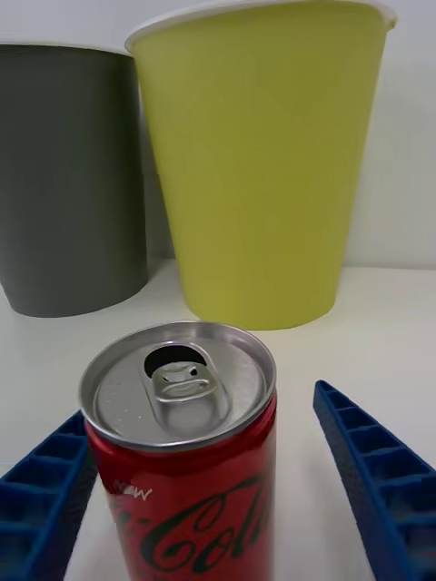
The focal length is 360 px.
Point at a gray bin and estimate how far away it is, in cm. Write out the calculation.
Location: (68, 172)
Edges: (73, 48), (73, 313)
Apparent size = 313 - 48 = 265 px
Physical size ≈ 22.7 cm
Depth = focal length · physical size / apparent size = 360 · 22.7 / 265 = 30.8 cm
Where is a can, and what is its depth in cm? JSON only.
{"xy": [181, 445], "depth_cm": 7.6}
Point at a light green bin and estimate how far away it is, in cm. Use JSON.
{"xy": [258, 163], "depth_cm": 24.4}
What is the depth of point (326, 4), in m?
0.20
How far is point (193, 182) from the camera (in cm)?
26.5
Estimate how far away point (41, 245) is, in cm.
32.3
